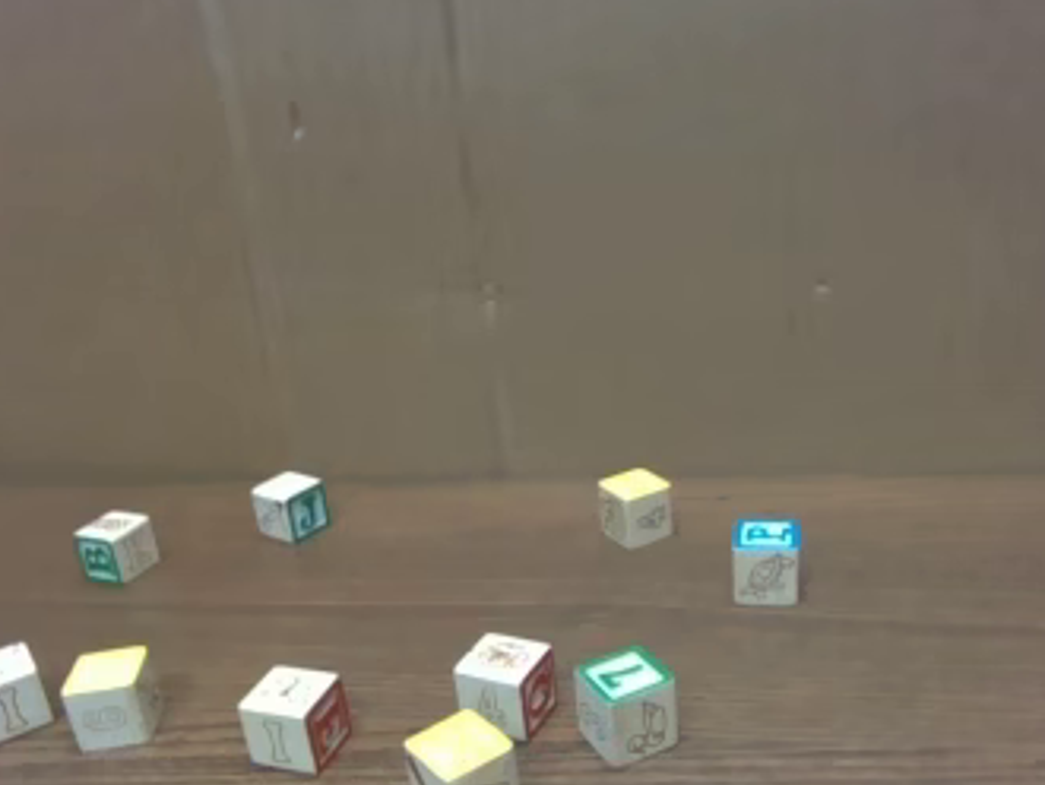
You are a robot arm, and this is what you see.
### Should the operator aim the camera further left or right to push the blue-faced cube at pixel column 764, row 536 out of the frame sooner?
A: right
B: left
B

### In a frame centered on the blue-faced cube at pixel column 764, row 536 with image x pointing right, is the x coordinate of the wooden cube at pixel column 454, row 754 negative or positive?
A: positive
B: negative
B

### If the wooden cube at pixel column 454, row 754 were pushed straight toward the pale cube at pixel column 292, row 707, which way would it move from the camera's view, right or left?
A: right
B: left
B

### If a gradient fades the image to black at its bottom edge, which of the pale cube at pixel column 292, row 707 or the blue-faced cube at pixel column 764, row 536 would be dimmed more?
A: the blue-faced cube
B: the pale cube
B

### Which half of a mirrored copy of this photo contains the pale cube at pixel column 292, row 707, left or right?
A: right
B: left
A

